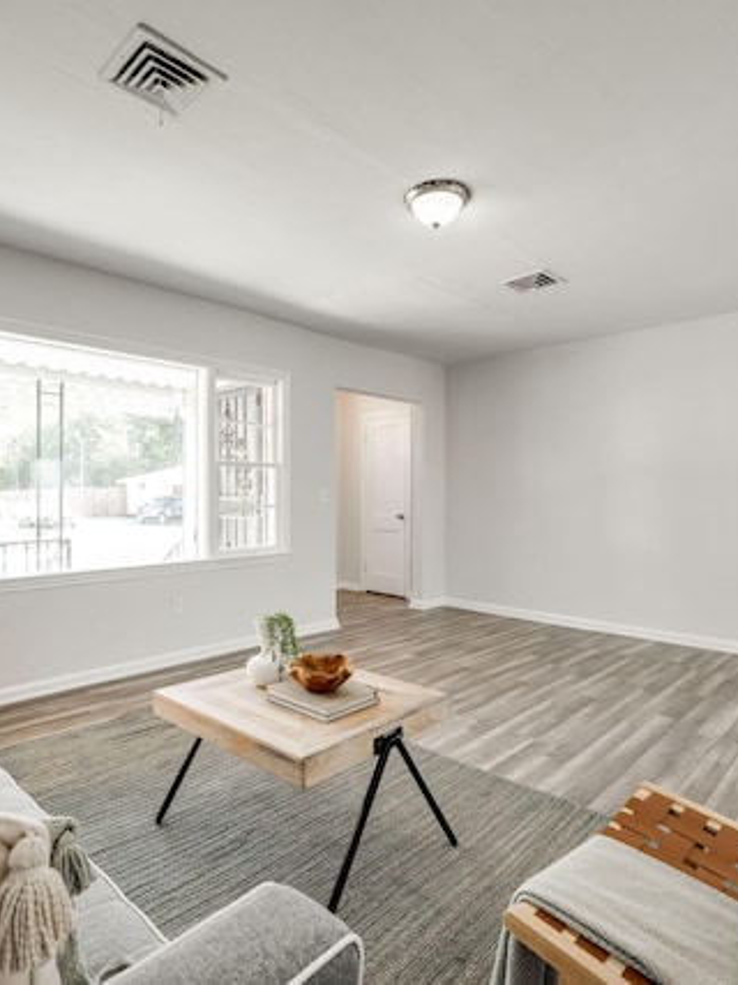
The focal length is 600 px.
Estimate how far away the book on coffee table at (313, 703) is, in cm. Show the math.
Opposite edges: (264, 696), (379, 698)
True size ≈ 37.7 cm
Apparent size = √((379 − 264)² + (698 − 696)²) = 115 px
Depth = focal length × true size ÷ apparent size = 600 × 37.7 ÷ 115 = 196.7 cm
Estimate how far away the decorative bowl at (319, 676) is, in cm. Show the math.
Opposite edges: (287, 671), (352, 671)
True size ≈ 22.1 cm
Apparent size = 352 − 287 = 65 px
Depth = focal length × true size ÷ apparent size = 600 × 22.1 ÷ 65 = 204.0 cm
